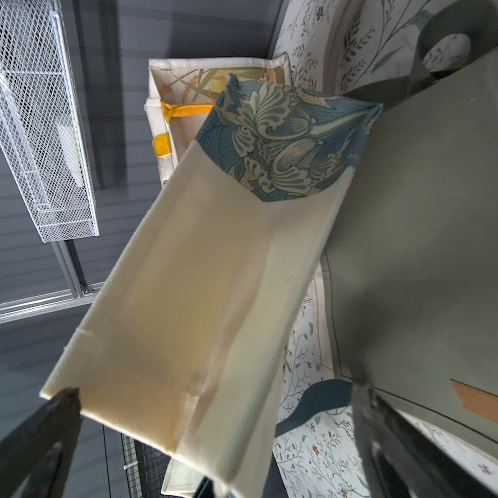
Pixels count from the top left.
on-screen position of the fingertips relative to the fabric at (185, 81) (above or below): Below.
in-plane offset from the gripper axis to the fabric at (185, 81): Left by 5.6 cm; up by 10.4 cm.
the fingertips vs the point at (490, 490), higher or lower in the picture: Higher.
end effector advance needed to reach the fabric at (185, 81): 42.5 cm.
